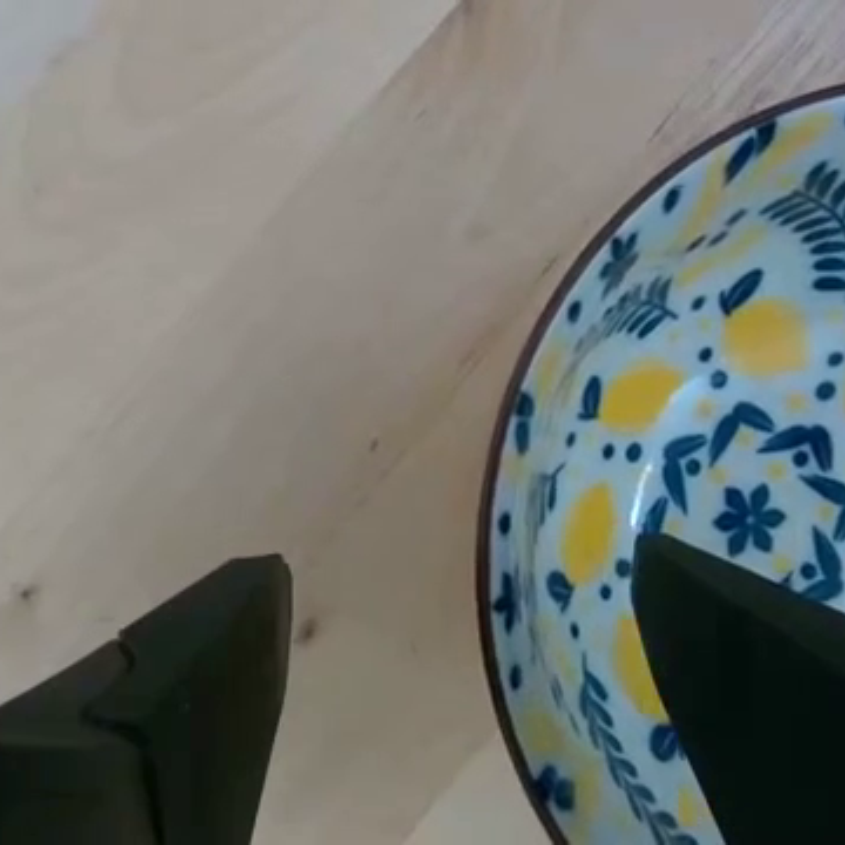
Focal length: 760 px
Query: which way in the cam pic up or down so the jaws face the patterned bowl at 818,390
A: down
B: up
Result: B
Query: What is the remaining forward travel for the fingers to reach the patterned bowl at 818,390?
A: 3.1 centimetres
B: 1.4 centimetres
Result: A
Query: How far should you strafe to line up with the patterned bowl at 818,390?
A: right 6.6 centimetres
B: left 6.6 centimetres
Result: A
